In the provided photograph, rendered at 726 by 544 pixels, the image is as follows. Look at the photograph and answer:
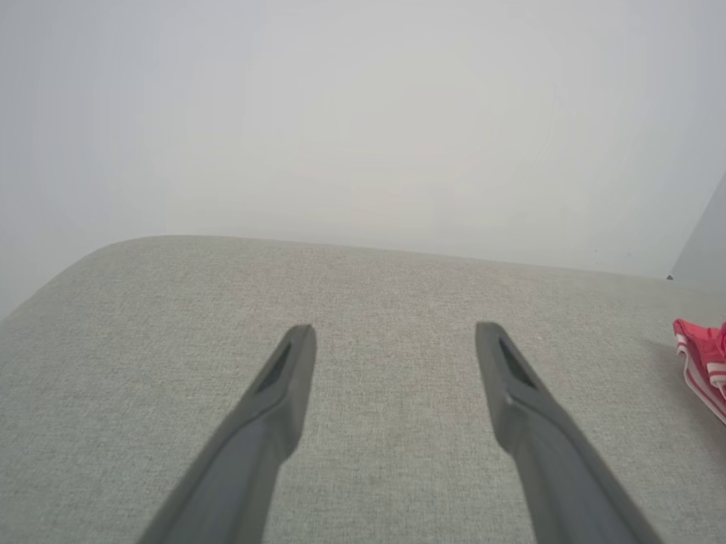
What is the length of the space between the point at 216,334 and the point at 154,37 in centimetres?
45.1

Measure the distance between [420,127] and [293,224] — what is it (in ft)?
0.859

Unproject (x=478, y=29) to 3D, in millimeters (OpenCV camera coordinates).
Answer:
(154, -331, 514)

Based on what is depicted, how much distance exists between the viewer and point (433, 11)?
0.506 meters

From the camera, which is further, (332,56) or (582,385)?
(332,56)

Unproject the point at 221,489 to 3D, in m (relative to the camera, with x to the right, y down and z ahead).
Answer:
(-0.022, 0.034, 0.063)

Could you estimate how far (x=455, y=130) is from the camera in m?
0.586

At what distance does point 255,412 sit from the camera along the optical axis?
0.249ft

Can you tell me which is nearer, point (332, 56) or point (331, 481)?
point (331, 481)

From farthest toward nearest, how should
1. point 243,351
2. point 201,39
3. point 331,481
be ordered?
point 201,39 → point 243,351 → point 331,481

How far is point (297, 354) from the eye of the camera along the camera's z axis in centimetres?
9.1

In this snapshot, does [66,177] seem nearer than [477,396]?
No

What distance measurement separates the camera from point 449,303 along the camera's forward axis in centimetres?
37.4

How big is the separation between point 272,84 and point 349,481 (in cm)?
52.8

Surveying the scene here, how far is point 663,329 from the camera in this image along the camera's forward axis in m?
0.357

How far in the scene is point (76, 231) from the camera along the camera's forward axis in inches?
27.57

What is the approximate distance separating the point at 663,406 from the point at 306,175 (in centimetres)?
54.2

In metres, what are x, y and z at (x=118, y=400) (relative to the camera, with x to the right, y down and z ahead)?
(-0.161, 0.085, 0.274)

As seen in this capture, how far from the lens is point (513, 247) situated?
68.4 centimetres

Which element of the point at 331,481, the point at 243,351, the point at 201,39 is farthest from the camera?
the point at 201,39

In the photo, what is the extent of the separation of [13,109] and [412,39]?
587 millimetres

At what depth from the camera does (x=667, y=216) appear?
63.9 cm

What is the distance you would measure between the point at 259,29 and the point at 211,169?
21.7cm
